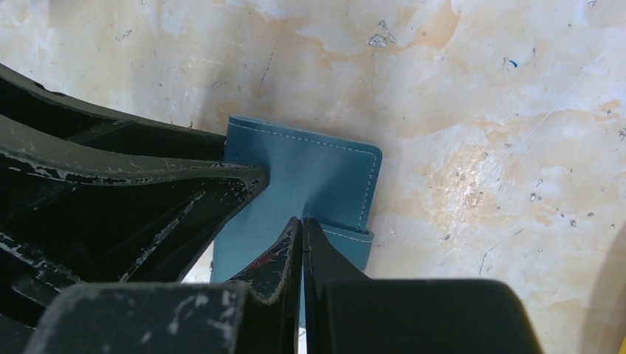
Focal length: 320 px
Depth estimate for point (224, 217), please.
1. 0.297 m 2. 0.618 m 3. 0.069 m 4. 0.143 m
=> 4
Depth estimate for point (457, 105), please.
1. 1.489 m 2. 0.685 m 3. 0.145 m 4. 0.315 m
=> 3
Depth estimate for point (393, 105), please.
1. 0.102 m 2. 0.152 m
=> 2
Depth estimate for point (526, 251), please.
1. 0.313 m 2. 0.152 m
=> 2
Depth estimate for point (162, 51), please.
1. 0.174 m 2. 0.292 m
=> 1
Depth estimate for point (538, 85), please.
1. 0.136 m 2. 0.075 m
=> 1
